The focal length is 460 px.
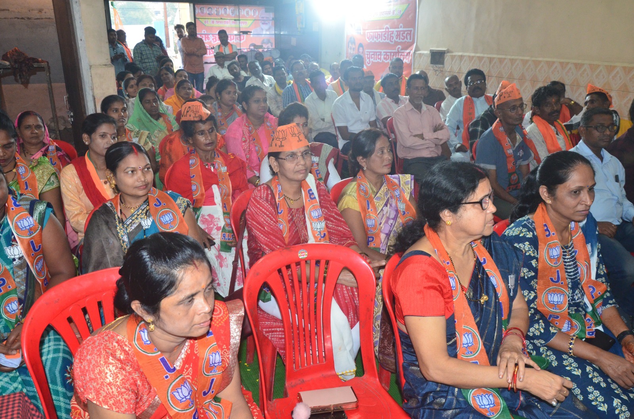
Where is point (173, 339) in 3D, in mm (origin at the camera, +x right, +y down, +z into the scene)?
(-431, 391, 1393)

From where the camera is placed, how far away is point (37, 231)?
6.86 feet

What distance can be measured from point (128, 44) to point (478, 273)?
46.1 ft

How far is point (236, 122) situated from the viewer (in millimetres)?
4578

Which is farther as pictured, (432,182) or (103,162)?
(103,162)

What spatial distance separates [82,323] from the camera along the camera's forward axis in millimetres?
1726

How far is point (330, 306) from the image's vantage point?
206cm

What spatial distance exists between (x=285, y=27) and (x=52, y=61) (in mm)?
8208

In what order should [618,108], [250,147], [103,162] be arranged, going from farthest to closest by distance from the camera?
[618,108] → [250,147] → [103,162]

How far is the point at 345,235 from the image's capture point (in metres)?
2.82

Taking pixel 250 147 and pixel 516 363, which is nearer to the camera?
pixel 516 363

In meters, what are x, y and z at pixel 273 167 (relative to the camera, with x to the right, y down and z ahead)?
(-0.26, -0.25, 2.77)

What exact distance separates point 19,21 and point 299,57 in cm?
774

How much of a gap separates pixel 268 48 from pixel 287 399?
512 inches

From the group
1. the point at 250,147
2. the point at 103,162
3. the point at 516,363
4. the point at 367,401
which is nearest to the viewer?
the point at 516,363

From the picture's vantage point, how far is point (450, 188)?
171cm

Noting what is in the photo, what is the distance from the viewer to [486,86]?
7.42 meters

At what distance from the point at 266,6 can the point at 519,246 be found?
1291 cm

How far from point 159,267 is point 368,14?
1085 cm

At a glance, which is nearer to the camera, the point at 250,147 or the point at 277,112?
the point at 250,147

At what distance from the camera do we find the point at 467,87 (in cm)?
605

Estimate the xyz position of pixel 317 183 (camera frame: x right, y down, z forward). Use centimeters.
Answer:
(0, -16, 285)

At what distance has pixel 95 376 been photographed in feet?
4.02
